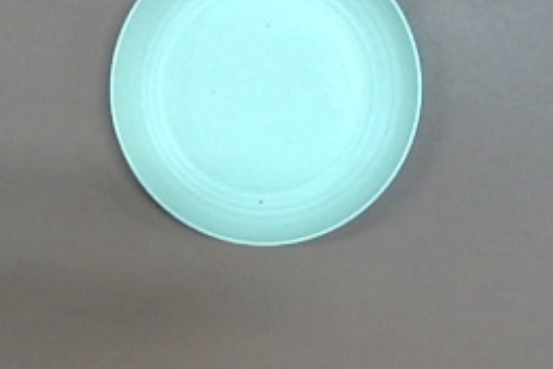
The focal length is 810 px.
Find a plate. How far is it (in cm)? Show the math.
Position in the image: (266, 69)
Endpoints: (111, 88), (420, 88)
Apparent size = 420 - 111 = 309 px
Actual size ≈ 22.5 cm
Distance = focal length * actual size / apparent size = 810 * 22.5 / 309 = 59.0 cm
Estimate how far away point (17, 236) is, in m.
0.627
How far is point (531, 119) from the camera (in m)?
0.605
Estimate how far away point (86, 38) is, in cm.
60.4
